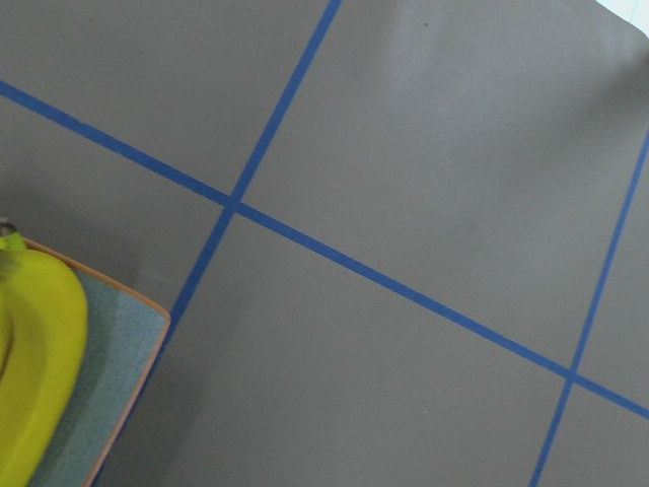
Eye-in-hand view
Input: Please identify which of pixel column 112, row 302 and pixel column 538, row 220 is nearest the camera.
Output: pixel column 112, row 302
Input: Compute the norm of the vector from pixel column 2, row 341 to pixel column 538, row 220.
Output: 48.4 centimeters
Input: What's the range from the camera to pixel column 2, row 341?
Output: 28.7 centimeters
Input: Give me the depth of pixel column 201, row 412.
Output: 38.9 centimeters
Input: I want to know how far pixel column 179, row 325 is from the camera.
Output: 38.6 centimeters
Input: Is pixel column 155, row 282 more distant from the camera than 50 centimeters?
Output: no
Input: please estimate depth for pixel column 119, row 253
Output: 37.5 centimeters
